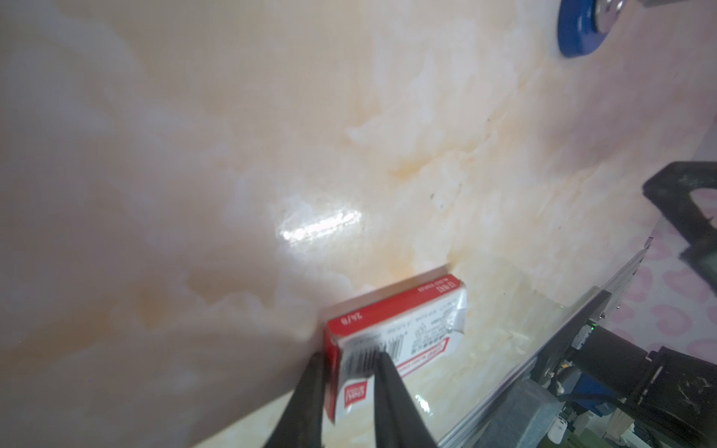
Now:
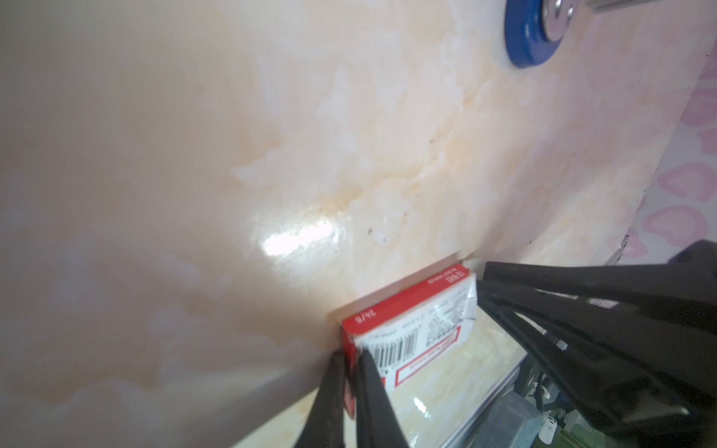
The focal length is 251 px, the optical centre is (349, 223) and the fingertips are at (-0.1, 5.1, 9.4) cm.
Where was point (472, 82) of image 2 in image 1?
[526, 69]
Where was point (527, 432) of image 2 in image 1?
[543, 415]
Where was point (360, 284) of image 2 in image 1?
[419, 245]
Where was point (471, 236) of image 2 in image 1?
[510, 214]
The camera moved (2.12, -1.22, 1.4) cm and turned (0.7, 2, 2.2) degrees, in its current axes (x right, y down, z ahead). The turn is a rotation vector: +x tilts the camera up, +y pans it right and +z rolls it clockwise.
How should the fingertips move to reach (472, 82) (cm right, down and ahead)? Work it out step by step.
Match in image 1: (526, 69)
Lens distortion: small
Without the rotation = (526, 69) rotated by (-0.7, -2, -2.2) degrees = (506, 70)
Disparity in x = 506 - 472 = 34 px
Pixels from centre = 506 - 349 = 157 px
Depth = (focal length * move right - pixels from centre * move ahead) / disparity = (251 * 2.12 - 157 * 1.4) / 34 = (532.12 - 219.8) / 34 = 312.32 / 34 = 9.2 cm
Right of the camera ~ 4.5 cm
Down from the camera ~ -4.8 cm
Offset = (right, down, depth) - fingertips = (4.5, -4.8, 9.2) - (-0.1, 5.1, 9.4) = (4.6, -9.9, -0.2) cm
Would closing now pinch that exact spot? no
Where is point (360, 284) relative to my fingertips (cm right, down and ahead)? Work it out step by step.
Match in image 1: (419, 245)
Lens distortion: small
Without the rotation = (419, 245) rotated by (-0.7, -2, -2.2) degrees = (411, 245)
Disparity in x = 411 - 360 = 51 px
Pixels from centre = 411 - 349 = 62 px
Depth = (focal length * move right - pixels from centre * move ahead) / disparity = (251 * 2.12 - 62 * 1.4) / 51 = (532.12 - 86.8) / 51 = 445.32 / 51 = 8.7 cm
Right of the camera = (x - centre x) * depth / focal length = (360 - 349) * 8.7 / 251 = 0.4 cm
Down from the camera = (y - centre y) * depth / focal length = (284 - 223) * 8.7 / 251 = 2.1 cm
Offset = (right, down, depth) - fingertips = (0.4, 2.1, 8.7) - (-0.1, 5.1, 9.4) = (0.5, -3.0, -0.7) cm
Would closing now pinch that exact spot? no
